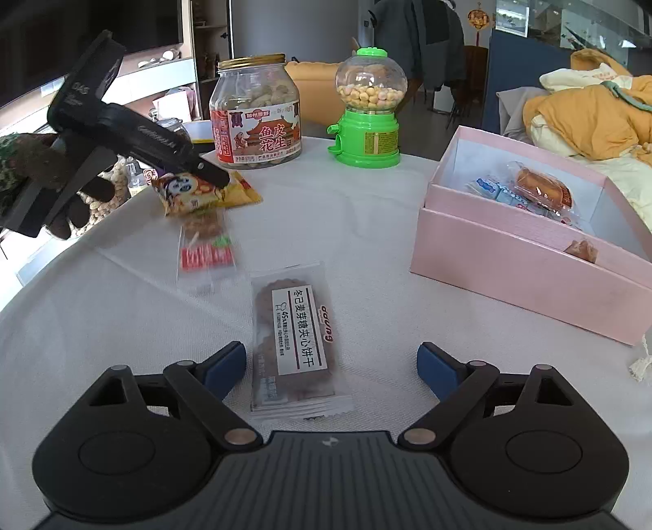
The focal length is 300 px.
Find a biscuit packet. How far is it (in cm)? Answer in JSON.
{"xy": [296, 338], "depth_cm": 16.4}
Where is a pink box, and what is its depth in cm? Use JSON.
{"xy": [526, 261], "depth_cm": 15.6}
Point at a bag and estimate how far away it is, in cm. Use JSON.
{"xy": [204, 190], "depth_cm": 25.6}
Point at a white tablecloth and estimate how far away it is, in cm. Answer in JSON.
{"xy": [359, 228], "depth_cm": 24.4}
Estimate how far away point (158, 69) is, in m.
1.431
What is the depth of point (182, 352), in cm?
15.5
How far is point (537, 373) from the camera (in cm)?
7.6
